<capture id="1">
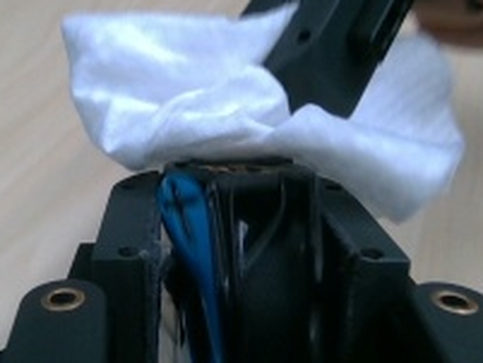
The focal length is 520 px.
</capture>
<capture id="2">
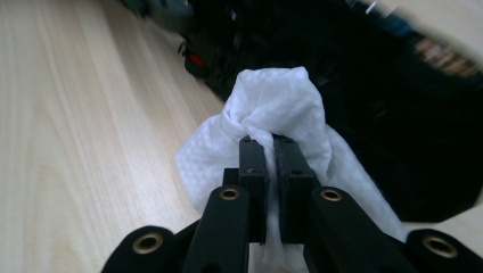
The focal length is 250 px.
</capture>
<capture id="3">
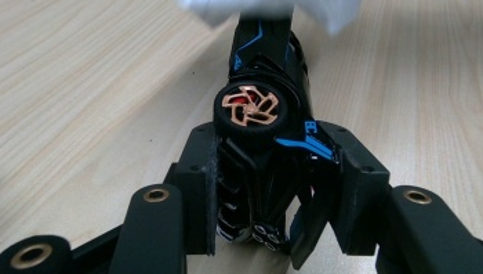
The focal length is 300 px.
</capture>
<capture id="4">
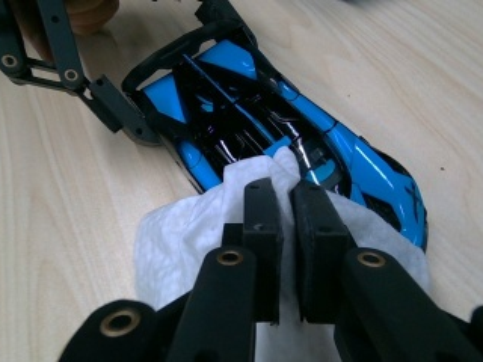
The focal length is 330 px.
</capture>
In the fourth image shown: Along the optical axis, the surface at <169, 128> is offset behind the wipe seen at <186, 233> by 5.1 centimetres.
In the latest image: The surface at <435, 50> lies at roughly 17.9 centimetres from the camera.
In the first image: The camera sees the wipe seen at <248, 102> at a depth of 9.9 centimetres.
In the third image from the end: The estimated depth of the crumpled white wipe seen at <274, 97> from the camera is 8.7 centimetres.
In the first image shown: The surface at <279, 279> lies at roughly 7.7 centimetres from the camera.
